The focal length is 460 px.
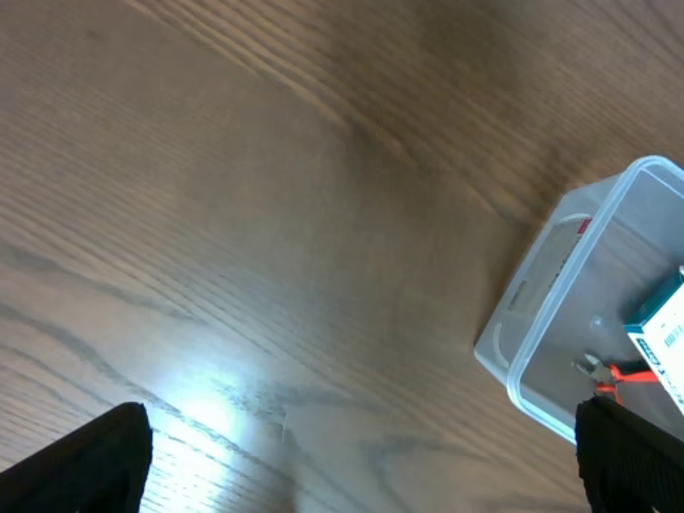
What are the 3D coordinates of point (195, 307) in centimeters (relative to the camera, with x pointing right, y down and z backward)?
(-10.6, 3.7, -34.9)

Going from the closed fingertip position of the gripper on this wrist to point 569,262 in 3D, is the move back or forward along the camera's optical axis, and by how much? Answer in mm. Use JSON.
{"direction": "forward", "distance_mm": 180}

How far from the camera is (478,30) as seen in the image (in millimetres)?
363

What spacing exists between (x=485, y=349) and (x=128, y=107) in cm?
31.5

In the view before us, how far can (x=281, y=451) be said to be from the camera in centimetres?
35.6

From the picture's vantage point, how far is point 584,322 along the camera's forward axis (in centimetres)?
37.4

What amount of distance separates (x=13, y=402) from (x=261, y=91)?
0.283 metres

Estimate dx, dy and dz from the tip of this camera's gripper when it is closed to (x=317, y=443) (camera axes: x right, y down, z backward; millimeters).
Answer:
(-25, 110, -263)

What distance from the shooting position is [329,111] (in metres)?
0.355

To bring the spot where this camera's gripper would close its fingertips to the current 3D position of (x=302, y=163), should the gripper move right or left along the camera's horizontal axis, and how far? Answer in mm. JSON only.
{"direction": "left", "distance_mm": 36}

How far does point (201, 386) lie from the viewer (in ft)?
1.151

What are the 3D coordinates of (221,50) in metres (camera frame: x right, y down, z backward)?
(-0.088, -0.152, -0.348)

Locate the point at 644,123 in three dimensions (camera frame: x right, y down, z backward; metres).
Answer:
(0.261, -0.115, -0.376)

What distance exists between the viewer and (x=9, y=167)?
1.109ft

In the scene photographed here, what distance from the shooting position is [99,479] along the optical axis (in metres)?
0.078

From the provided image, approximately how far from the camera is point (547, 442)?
1.223 feet

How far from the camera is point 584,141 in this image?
37.2 centimetres

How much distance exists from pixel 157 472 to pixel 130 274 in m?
0.147

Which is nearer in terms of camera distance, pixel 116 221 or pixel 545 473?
pixel 116 221

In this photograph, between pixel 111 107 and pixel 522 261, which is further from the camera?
pixel 522 261

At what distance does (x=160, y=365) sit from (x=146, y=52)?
0.746 ft

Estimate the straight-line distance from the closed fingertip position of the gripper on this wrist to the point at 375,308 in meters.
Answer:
0.266

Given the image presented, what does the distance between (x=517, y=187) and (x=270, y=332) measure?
0.228 metres

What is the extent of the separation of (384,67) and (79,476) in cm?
34.4
